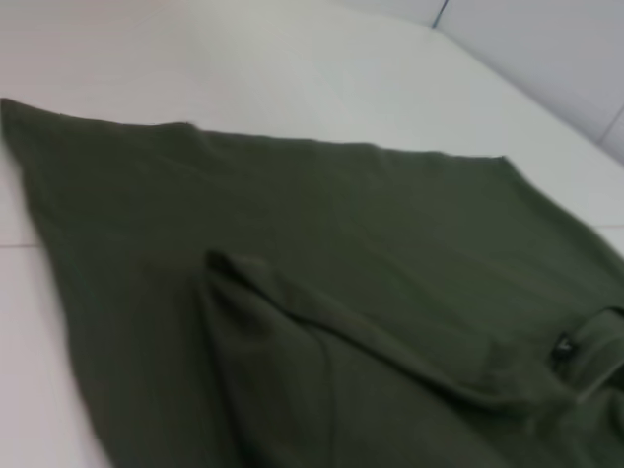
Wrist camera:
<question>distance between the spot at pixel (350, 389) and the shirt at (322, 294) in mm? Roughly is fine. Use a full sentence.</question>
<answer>The straight-line distance between the spot at pixel (350, 389) and the shirt at (322, 294) is 76 millimeters.</answer>
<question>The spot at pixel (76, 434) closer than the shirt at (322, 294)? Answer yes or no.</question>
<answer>Yes</answer>
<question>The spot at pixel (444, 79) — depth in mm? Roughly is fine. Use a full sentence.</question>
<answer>The camera's distance to the spot at pixel (444, 79) comes out to 899 millimeters.</answer>
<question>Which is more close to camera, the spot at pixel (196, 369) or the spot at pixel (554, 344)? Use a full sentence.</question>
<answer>Looking at the spot at pixel (196, 369) and the spot at pixel (554, 344), what sits nearer the lens is the spot at pixel (196, 369).</answer>
